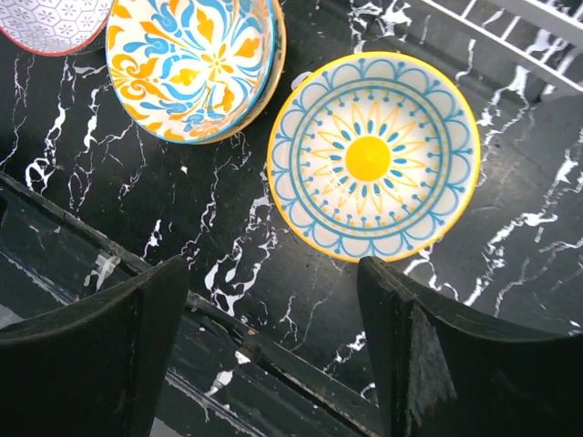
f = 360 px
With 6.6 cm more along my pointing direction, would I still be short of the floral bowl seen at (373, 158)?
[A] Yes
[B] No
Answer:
A
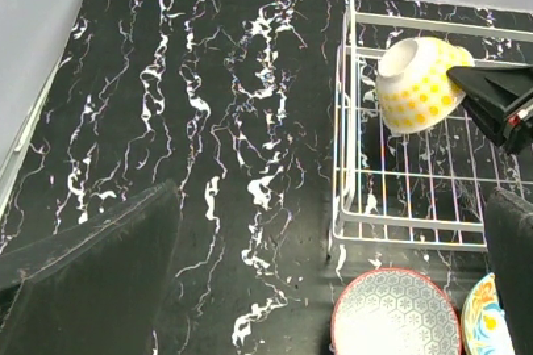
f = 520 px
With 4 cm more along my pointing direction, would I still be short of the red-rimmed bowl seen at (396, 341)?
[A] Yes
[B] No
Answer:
A
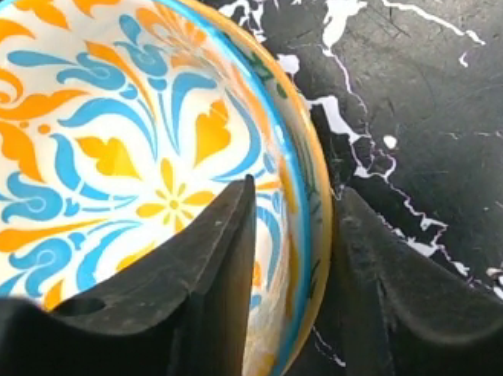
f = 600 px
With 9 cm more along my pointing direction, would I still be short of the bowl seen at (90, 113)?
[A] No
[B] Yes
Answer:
A
